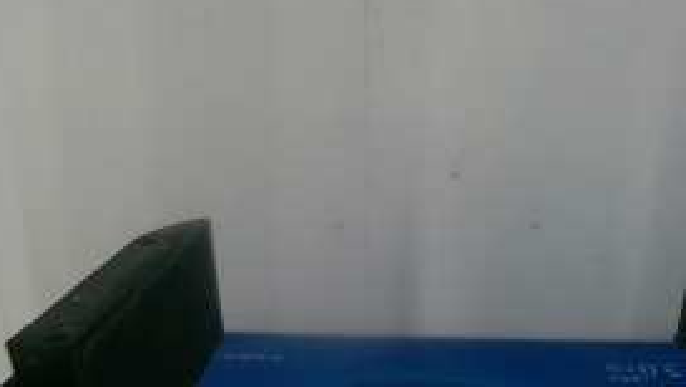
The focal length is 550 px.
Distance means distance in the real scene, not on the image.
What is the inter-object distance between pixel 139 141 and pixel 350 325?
0.132m

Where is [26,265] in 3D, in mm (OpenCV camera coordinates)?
(-154, 36, 281)

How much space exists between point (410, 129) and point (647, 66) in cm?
10.7

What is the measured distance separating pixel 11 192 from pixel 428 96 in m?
0.203

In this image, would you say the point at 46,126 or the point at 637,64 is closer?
the point at 637,64

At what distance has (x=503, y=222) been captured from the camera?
0.249 metres

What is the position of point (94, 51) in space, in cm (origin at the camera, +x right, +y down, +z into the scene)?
(-11.0, -6.3, 25.6)

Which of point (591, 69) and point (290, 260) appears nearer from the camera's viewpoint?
point (591, 69)

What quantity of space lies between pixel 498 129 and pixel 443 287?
0.080 m

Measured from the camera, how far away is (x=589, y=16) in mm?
227

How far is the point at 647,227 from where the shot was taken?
0.242 m

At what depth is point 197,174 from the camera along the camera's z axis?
262 millimetres

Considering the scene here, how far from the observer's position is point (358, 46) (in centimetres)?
24.1

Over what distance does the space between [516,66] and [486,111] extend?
0.023m

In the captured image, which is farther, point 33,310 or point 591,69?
point 33,310

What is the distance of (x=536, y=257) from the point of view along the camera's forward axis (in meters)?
0.251

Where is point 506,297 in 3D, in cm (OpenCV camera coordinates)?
(7.9, 5.1, 25.7)

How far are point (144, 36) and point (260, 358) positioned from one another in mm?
152

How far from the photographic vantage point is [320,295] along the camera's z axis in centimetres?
26.7

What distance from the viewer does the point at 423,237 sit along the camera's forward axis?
25.5cm

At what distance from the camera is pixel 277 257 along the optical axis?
10.46 inches
